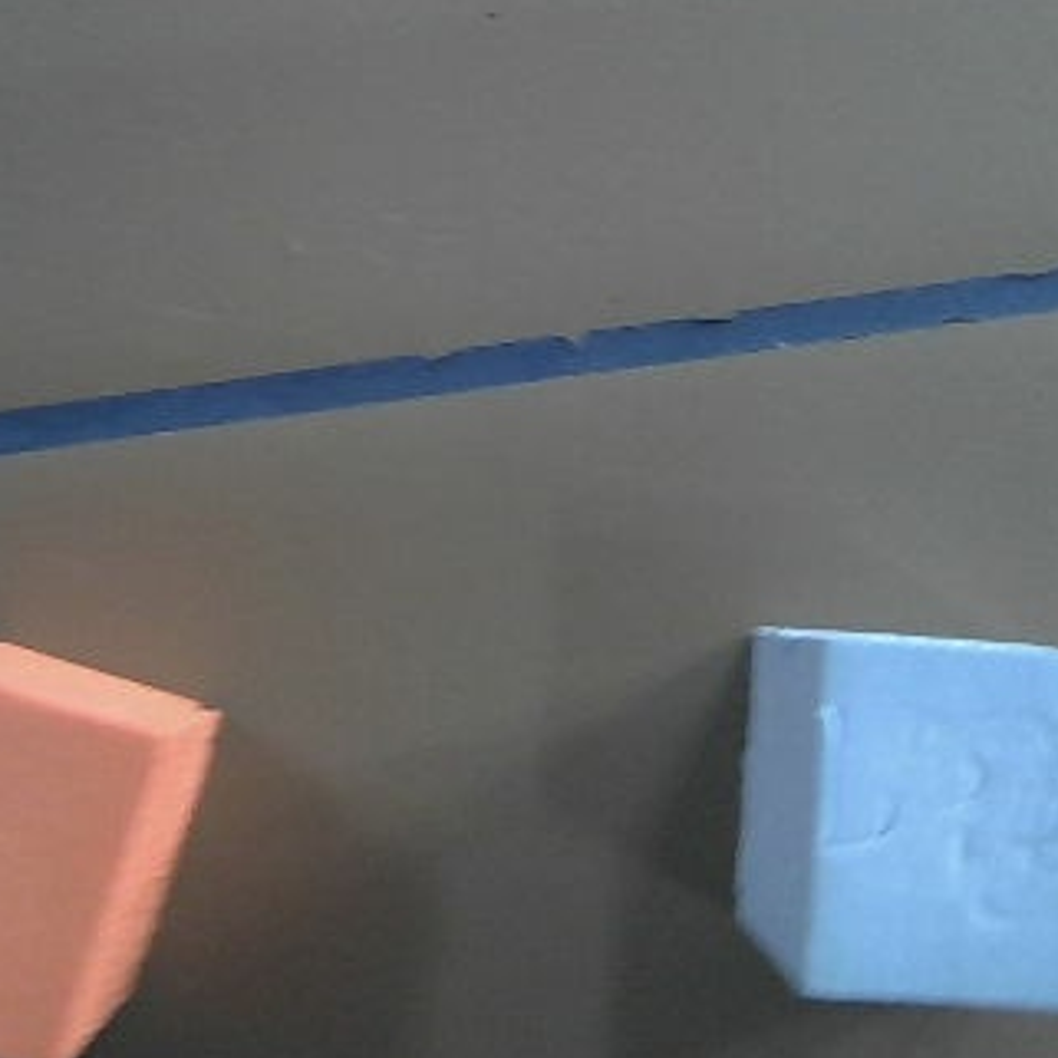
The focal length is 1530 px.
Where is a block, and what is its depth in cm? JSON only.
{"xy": [937, 848], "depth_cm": 26.9}
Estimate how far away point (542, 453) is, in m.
0.339
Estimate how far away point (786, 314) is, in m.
0.345
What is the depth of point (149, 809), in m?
0.271
